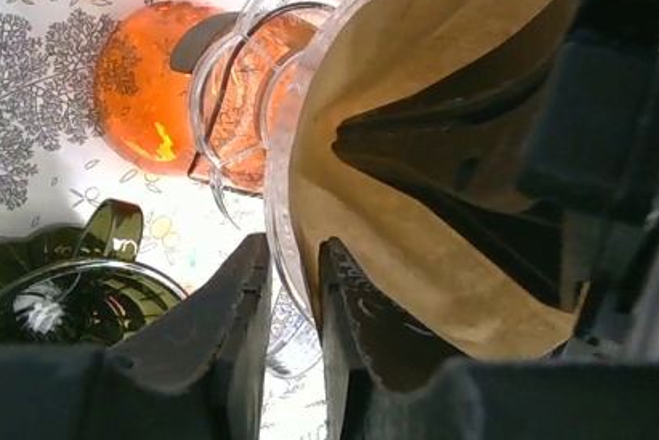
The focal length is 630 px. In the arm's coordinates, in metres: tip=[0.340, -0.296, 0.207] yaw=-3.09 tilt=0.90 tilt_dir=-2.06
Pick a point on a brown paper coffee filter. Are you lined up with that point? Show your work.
Brown paper coffee filter: pixel (406, 40)
Spot straight below the gripper: (86, 160)
Gap right in the picture ~ 0.031 m
Gap up in the picture ~ 0.049 m
Picture right, in the arm's axes = (cos(yaw), sin(yaw)) = (cos(-3.09), sin(-3.09)) = (-0.999, -0.052)
Picture up, in the arm's axes = (-sin(yaw), cos(yaw)) = (0.052, -0.999)
Move = gap right * picture right + gap up * picture up = 0.031 * (-0.999, -0.052) + 0.049 * (0.052, -0.999) = (-0.028, -0.051) m
Goal = tip + move = (0.340, -0.296) + (-0.028, -0.051) = (0.312, -0.347) m
Distance to move = sqrt((-0.028)**2 + (-0.051)**2) = 0.058 m
Lined up (within 0.02 m)? 0.058 >= 0.02, so no
